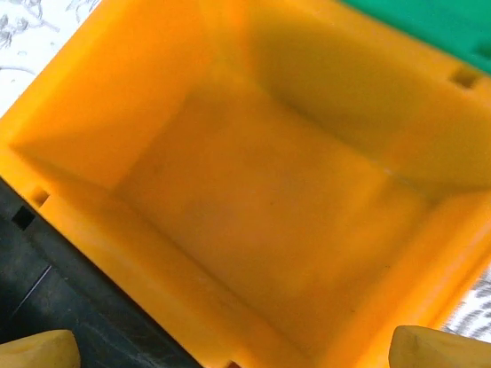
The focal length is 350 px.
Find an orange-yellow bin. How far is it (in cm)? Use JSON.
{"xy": [283, 172], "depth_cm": 18.7}
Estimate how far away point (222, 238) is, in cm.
18.7
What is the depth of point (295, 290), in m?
0.177
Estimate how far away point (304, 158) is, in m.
0.186
